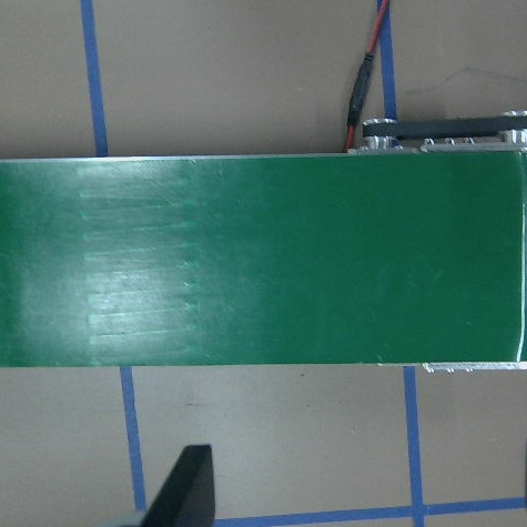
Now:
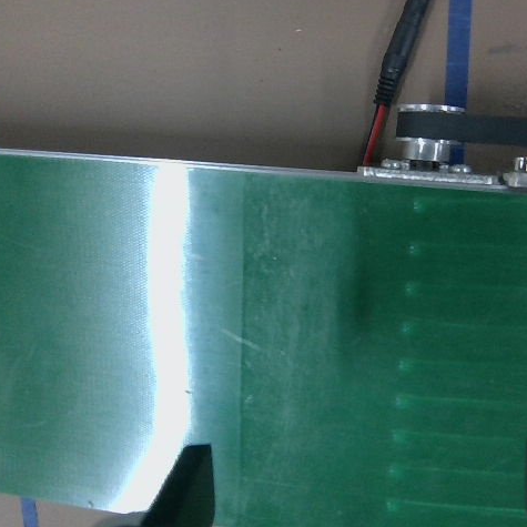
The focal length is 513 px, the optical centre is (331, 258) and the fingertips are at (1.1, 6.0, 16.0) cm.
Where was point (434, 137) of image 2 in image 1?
[383, 135]
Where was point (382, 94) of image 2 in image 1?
[350, 119]
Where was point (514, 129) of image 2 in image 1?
[422, 127]
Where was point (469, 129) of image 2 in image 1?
[400, 129]
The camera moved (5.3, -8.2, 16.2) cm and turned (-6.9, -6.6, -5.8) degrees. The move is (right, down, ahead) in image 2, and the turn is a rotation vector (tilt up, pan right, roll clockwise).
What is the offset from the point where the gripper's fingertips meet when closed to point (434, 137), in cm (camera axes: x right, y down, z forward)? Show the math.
In image 1: (383, 135)
Lens distortion: small
Without the rotation = (383, 135) rotated by (6.9, 6.6, 5.8) degrees = (463, 74)
Parallax in y = 74 − 137 = -63 px
Pixels from centre = 74 − 258 = -184 px
Depth = (focal length × move down − pixels from centre × move ahead) ÷ parallax = (513 × (-8.2) − (-184) × 16.2) ÷ (-63) = (-4206.6 − (-2980.8)) ÷ (-63) = -1225.8 ÷ (-63) = 19.5 cm
Right of the camera = (x − centre x) × depth ÷ focal length = (434 − 331) × 19.5 ÷ 513 = 3.9 cm
Down from the camera = (y − centre y) × depth ÷ focal length = (137 − 258) × 19.5 ÷ 513 = -4.6 cm
From the fingertips = (right, down, depth) − fingertips = (3.9, -4.6, 19.5) − (1.1, 6.0, 16.0) = (2.8, -10.6, 3.5) cm
Would closing now pinch that exact spot? no
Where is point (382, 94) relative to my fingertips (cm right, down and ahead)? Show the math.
In image 1: (350, 119)
Lens distortion: small
Without the rotation = (350, 119) rotated by (6.9, 6.6, 5.8) degrees = (430, 54)
Parallax in x = 430 − 382 = 48 px
Pixels from centre = 430 − 331 = 99 px
Depth = (focal length × move right − pixels from centre × move ahead) ÷ parallax = (513 × 5.3 − 99 × 16.2) ÷ 48 = (2718.9 − 1603.8) ÷ 48 = 1115.1 ÷ 48 = 23.2 cm
Right of the camera = (x − centre x) × depth ÷ focal length = (382 − 331) × 23.2 ÷ 513 = 2.3 cm
Down from the camera = (y − centre y) × depth ÷ focal length = (94 − 258) × 23.2 ÷ 513 = -7.4 cm
From the fingertips = (right, down, depth) − fingertips = (2.3, -7.4, 23.2) − (1.1, 6.0, 16.0) = (1.2, -13.4, 7.2) cm
Would closing now pinch that exact spot? no
